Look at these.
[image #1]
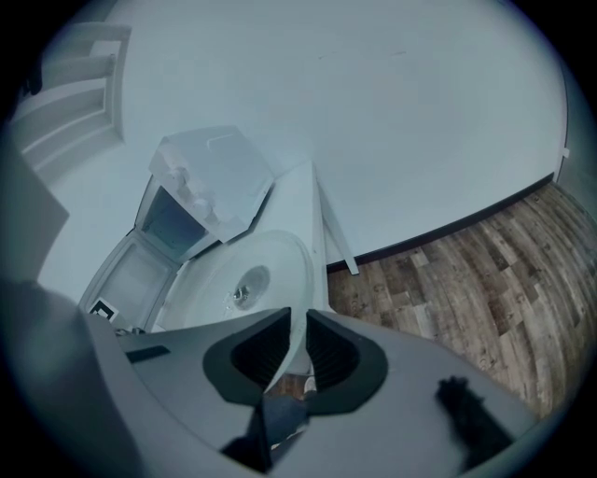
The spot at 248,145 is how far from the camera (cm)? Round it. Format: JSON {"value_cm": 41}
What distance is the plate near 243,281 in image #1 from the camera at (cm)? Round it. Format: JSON {"value_cm": 19}
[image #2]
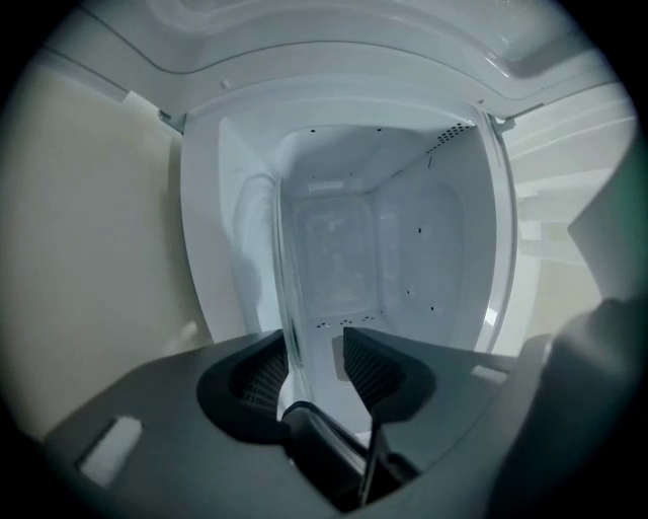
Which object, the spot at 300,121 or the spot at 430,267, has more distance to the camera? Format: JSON {"value": "spot at 430,267"}
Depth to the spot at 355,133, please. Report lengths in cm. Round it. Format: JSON {"value_cm": 11}
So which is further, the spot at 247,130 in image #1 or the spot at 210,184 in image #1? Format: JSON {"value": "spot at 247,130 in image #1"}
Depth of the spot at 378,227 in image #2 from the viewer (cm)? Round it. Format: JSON {"value_cm": 31}
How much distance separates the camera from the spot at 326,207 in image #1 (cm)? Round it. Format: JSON {"value_cm": 61}
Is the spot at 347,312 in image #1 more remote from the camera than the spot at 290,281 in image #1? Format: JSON {"value": true}
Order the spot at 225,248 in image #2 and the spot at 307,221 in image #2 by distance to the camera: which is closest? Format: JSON {"value": "spot at 225,248 in image #2"}
